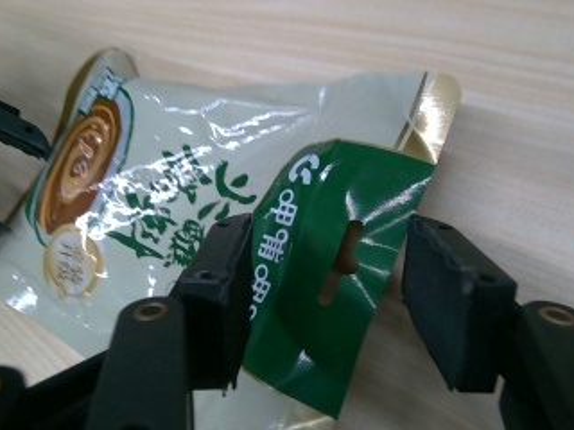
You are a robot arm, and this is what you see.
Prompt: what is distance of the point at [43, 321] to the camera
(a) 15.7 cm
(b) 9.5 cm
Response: a

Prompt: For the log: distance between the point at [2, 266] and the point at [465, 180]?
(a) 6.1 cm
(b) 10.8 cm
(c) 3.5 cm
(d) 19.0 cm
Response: d

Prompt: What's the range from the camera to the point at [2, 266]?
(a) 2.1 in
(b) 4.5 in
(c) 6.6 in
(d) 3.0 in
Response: c

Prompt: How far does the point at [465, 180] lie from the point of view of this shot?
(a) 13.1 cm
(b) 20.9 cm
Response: a

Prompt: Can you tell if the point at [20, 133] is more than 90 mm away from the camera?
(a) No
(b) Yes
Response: b

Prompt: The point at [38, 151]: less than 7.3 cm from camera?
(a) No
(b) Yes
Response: a

